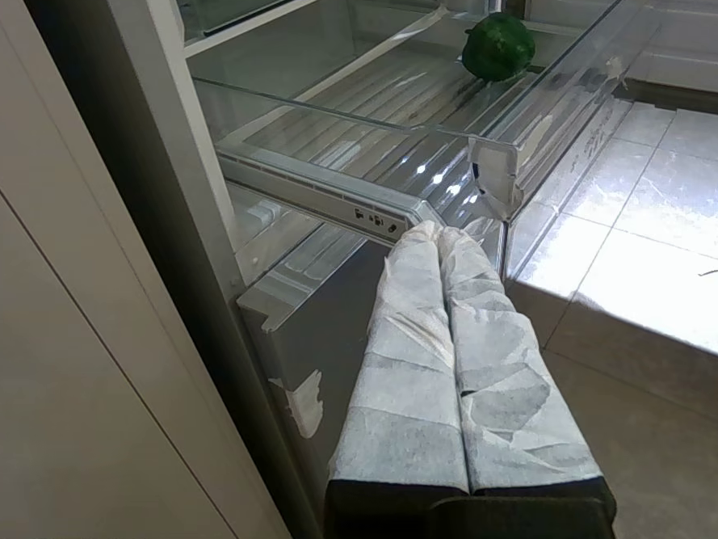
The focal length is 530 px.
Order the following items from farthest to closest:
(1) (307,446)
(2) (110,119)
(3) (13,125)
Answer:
(1) (307,446)
(2) (110,119)
(3) (13,125)

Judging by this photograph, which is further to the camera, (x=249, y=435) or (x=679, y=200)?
(x=679, y=200)

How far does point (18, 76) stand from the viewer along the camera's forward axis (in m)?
0.312

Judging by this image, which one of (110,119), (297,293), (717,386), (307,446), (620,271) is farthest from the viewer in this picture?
(620,271)

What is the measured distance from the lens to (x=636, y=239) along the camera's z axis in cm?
163.7

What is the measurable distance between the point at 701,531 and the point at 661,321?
0.566m

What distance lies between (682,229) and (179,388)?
168.7 centimetres

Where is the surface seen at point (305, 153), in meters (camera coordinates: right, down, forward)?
(-0.052, -0.115, 0.524)

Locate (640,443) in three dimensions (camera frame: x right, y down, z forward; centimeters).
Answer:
(63.6, 39.4, 114.1)

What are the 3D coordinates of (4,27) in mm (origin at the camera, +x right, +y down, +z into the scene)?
(-194, -133, 299)

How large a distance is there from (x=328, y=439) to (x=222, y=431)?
12.5 centimetres

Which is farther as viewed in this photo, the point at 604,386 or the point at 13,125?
the point at 604,386

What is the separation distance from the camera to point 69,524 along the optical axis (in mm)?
473

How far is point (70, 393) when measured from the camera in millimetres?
423

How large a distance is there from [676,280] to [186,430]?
1.461m

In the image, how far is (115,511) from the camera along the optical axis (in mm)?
514

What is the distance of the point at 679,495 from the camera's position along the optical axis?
1.048 metres

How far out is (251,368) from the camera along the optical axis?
0.554m

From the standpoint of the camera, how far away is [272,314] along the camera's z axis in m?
0.478

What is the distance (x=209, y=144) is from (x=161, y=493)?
0.372m

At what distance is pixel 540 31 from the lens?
66.2cm

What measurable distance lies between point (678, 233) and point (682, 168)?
407mm
